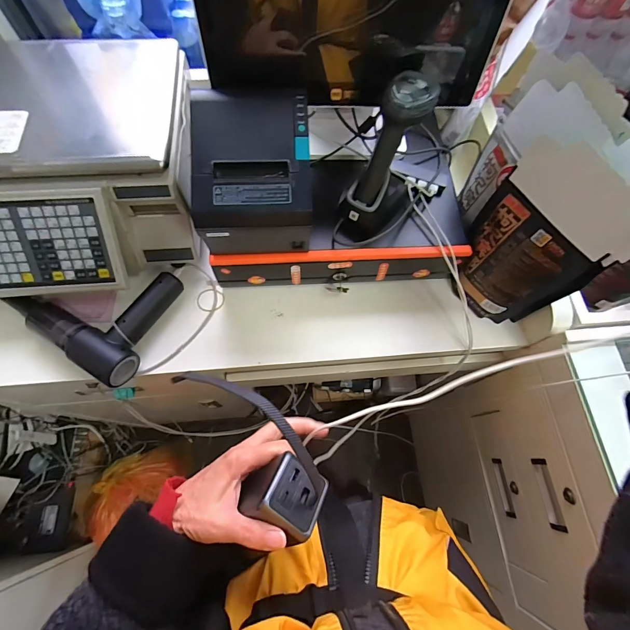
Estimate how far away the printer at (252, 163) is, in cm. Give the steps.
Opposite edges: (251, 95), (251, 253)
Actual size ≈ 21.5 cm
Size in the image = 253 - 95 = 158 px
Focal length ≈ 350 px
Depth = focal length × actual size / size in the image = 350 × 21.5 / 158 = 47.6 cm
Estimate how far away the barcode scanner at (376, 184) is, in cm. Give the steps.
Opposite edges: (426, 76), (357, 242)
Actual size ≈ 26.1 cm
Size in the image = √((426 - 357)² + (242 - 76)²) = 180 px
Depth = focal length × actual size / size in the image = 350 × 26.1 / 180 = 50.8 cm
